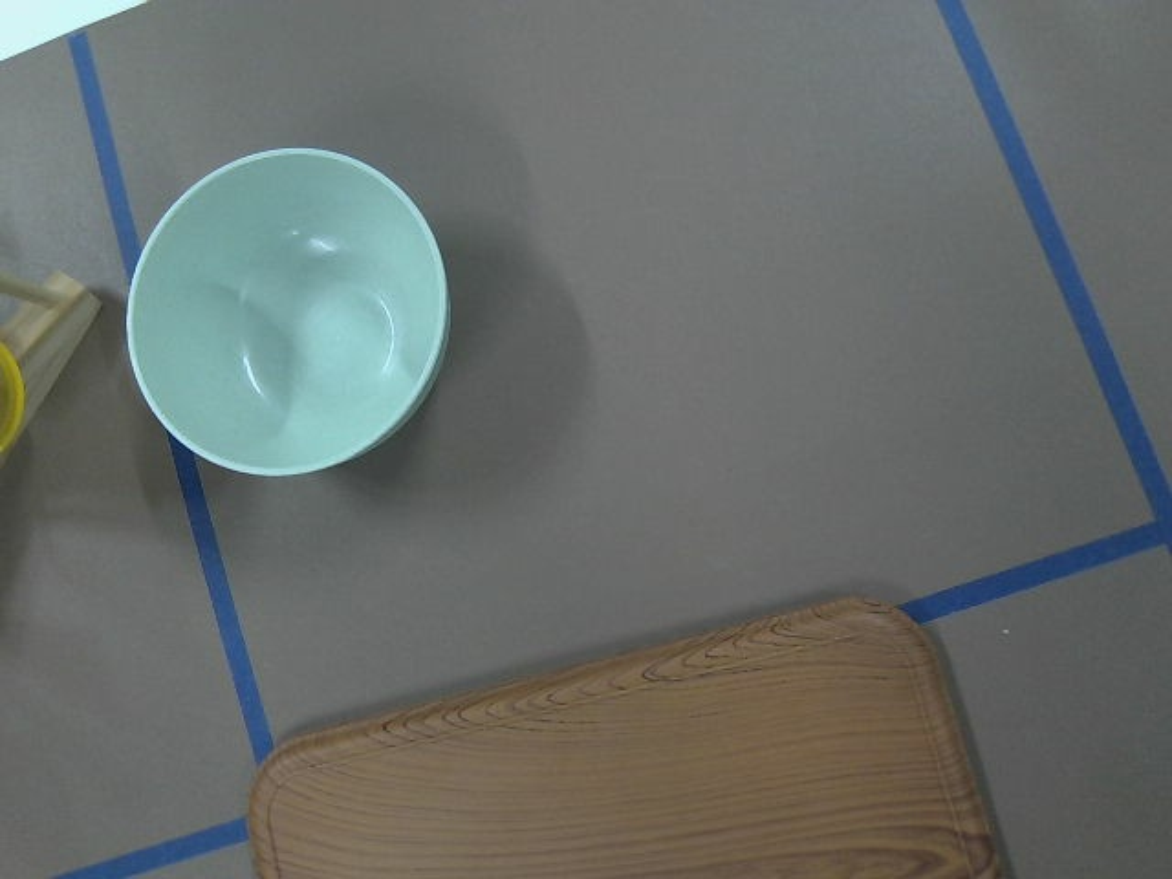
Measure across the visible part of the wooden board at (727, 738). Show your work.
Actual span ≈ 30.2 cm
Edges: (301, 738), (960, 738)
Span in pixels = 960 - 301 = 659 px
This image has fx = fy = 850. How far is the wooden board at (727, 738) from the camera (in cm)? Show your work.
Distance = focal length · actual span / span in pixels = 850 · 30.2 / 659 = 39.0 cm
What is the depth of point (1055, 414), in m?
0.382
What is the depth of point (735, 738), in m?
0.374
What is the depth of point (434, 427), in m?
0.420
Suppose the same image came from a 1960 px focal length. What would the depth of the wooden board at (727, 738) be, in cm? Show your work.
Distance = focal length · actual span / span in pixels = 1960 · 30.2 / 659 = 89.8 cm
